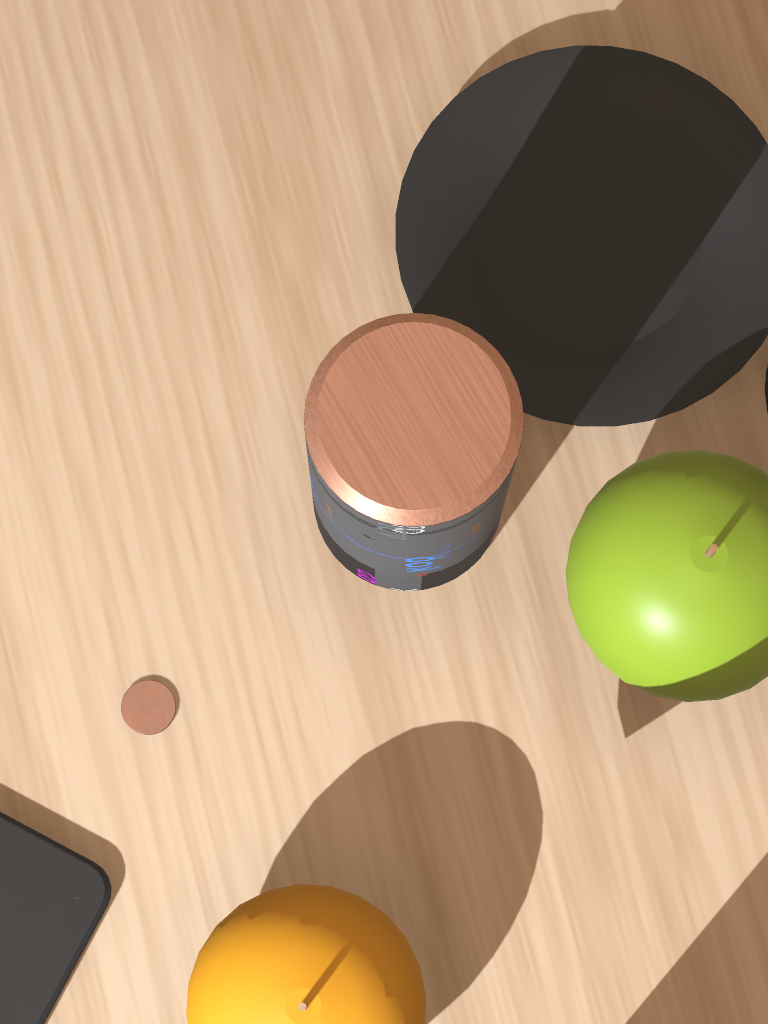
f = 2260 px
* **straight-line distance the can at (411,449) to the surface at (600,721):** 6.1 in
* **measured depth of the can at (411,449):** 26.5 in
* **the coin at (148,707) observed depth:** 30.6 in
* **the surface at (627,589) depth:** 28.3 in
